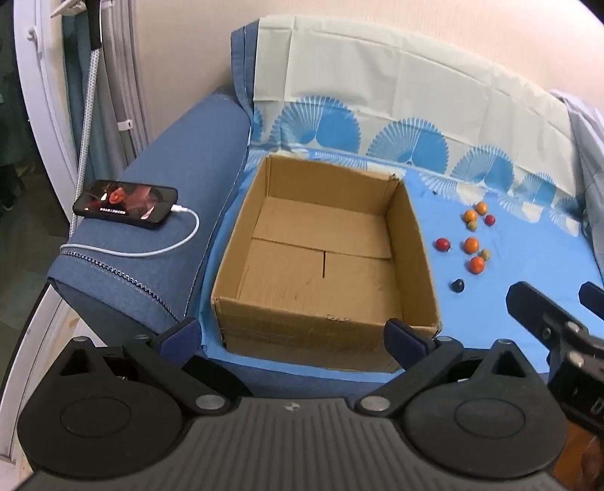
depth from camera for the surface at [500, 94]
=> 59.9 cm.
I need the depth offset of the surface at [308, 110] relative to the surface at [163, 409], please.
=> 64.8 cm.
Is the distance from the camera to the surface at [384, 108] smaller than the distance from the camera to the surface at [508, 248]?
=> No.
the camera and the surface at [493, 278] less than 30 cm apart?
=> No.
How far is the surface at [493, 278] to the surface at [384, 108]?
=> 53.1 cm.
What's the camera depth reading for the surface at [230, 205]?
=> 60.1 cm.
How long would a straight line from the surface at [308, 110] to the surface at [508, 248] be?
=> 66.5 cm.
